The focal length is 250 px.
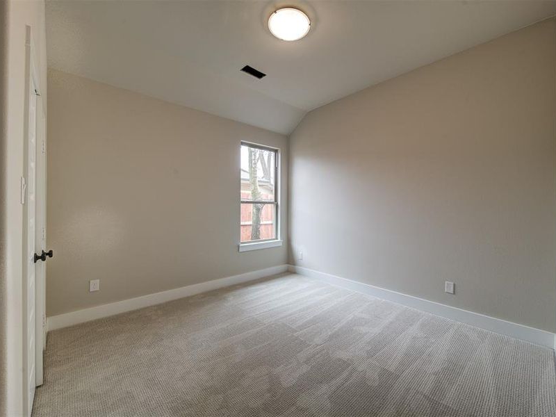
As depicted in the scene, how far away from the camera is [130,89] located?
2.84 m

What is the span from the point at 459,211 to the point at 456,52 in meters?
1.65

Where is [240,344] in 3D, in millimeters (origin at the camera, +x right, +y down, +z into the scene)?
(-320, 1169, 2156)

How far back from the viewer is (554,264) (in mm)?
2004

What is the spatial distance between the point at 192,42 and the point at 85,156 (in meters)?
1.57

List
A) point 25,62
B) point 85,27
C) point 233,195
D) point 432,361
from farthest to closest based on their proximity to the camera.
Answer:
point 233,195 > point 85,27 > point 432,361 > point 25,62

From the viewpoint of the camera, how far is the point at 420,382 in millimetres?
1666

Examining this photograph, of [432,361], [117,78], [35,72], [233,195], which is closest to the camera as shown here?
[35,72]

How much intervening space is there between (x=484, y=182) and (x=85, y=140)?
3.99m

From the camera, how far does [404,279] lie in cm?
291

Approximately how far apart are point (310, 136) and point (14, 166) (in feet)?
11.8

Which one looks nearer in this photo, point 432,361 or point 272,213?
point 432,361

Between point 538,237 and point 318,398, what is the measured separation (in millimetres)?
2290

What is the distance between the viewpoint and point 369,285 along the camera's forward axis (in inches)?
128

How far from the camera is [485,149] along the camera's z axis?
2.35 meters

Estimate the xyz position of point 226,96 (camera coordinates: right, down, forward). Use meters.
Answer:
(-0.67, -1.47, 3.29)

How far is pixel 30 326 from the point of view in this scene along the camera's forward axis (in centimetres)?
138

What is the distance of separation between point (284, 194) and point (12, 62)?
12.0 ft

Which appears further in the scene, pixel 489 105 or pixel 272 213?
pixel 272 213

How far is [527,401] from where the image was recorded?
149 cm

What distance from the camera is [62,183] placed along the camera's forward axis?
248cm

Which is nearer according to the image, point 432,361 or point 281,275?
point 432,361

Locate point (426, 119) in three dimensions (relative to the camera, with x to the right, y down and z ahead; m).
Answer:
(1.68, -1.01, 2.74)
